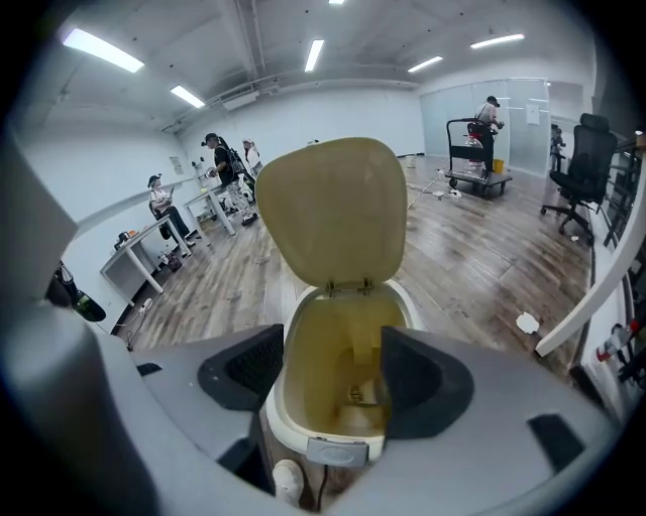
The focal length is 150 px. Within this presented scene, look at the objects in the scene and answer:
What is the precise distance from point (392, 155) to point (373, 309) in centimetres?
26.1

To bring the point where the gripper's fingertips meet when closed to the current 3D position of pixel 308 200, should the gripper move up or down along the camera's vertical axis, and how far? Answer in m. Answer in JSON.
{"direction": "up", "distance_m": 0.120}

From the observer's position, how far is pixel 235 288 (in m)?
1.02

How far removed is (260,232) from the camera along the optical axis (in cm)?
184.4

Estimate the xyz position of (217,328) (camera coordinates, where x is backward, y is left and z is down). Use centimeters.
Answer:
(-75.1, 65.5, 44.8)

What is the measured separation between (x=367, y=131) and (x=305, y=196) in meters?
5.79

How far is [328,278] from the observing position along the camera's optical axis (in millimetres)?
280

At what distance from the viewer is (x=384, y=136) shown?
4270 millimetres

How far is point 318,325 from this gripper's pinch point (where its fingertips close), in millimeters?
221

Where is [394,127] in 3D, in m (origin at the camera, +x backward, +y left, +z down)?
(-4.127, -2.399, -4.461)

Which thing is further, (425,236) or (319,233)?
(425,236)

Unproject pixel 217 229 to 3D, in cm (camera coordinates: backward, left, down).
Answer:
(-280.9, 230.1, -53.5)

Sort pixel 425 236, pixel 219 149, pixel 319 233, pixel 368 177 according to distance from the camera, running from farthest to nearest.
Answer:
pixel 219 149 > pixel 425 236 > pixel 319 233 > pixel 368 177

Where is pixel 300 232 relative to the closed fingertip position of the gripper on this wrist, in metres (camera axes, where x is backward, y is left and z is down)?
(-0.107, 0.029, -0.085)

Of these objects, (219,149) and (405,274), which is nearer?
(405,274)

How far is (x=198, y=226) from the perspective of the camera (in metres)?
1.92

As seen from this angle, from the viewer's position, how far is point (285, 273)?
1.03 m

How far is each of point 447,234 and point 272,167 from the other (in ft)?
3.96

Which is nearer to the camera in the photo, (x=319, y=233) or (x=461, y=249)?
(x=319, y=233)

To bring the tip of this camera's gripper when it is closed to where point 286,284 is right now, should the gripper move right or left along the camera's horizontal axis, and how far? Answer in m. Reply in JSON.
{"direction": "left", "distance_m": 0.244}

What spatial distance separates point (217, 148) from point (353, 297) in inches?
103.14

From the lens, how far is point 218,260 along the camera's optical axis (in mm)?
1519

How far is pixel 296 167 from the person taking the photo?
6.03 inches

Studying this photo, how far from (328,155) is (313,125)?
5239mm

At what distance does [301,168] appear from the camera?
154 mm

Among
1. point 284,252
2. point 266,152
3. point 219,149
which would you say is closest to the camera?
point 284,252

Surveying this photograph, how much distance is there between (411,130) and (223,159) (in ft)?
20.23
